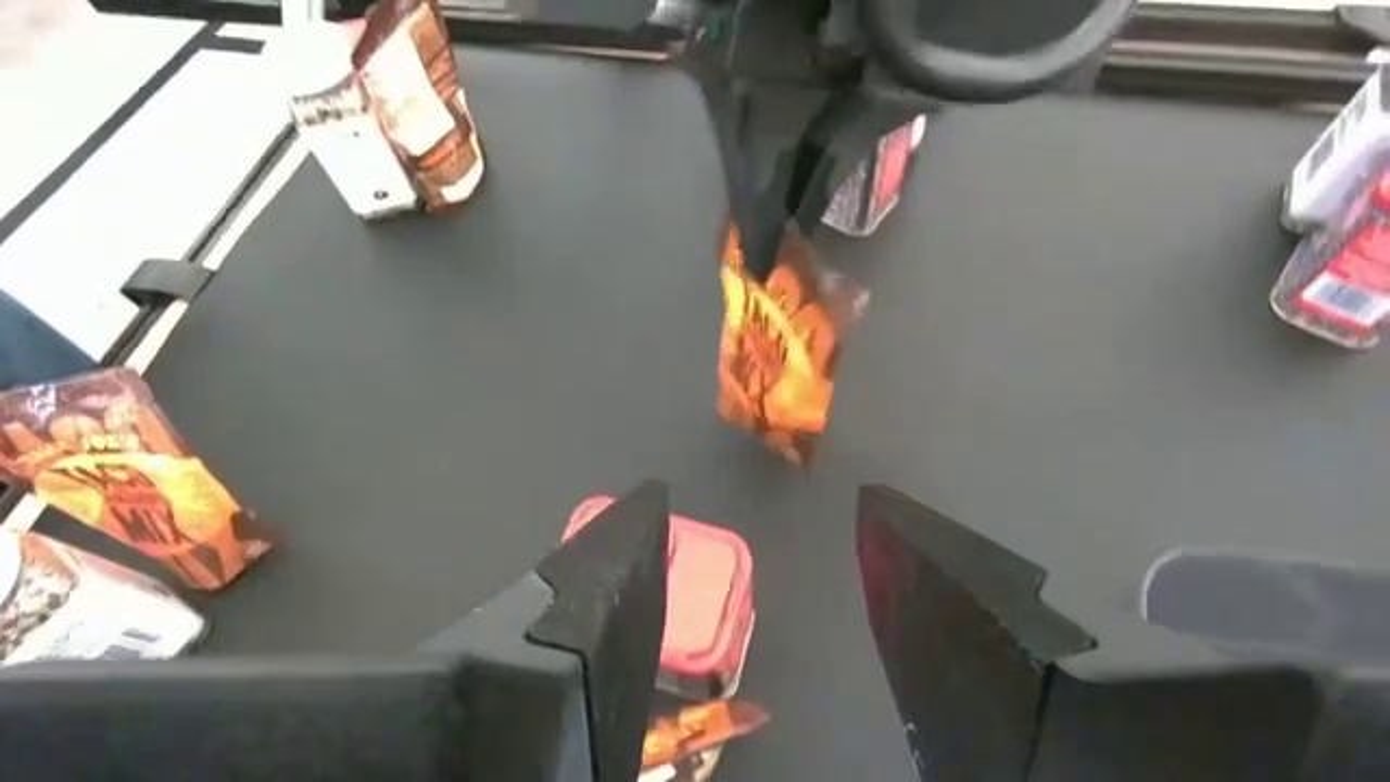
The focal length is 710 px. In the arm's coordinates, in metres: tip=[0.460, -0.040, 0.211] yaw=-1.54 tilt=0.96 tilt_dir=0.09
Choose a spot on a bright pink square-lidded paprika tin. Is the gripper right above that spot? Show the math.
Bright pink square-lidded paprika tin: at (706, 637)
Spot straight below the gripper: (769, 739)
Gap right in the picture ≈ -0.018 m
Gap up in the picture ≈ 0.018 m
Picture right, in the arm's axes = (cos(yaw), sin(yaw)) = (cos(-1.54), sin(-1.54)) = (0.031, -1.000)
Picture up, in the arm's axes = (-sin(yaw), cos(yaw)) = (1.000, 0.031)
Move = gap right × picture right + gap up × picture up = -0.018 × (0.031, -1.000) + 0.018 × (1.000, 0.031) = (0.017, 0.019) m
New position = tip + move = (0.460, -0.040) + (0.017, 0.019) = (0.477, -0.021) m
Length of the move = √(0.017² + 0.019²) = 0.025 m
Lined up (within 0.02 m)? 0.025 ≥ 0.02, so no
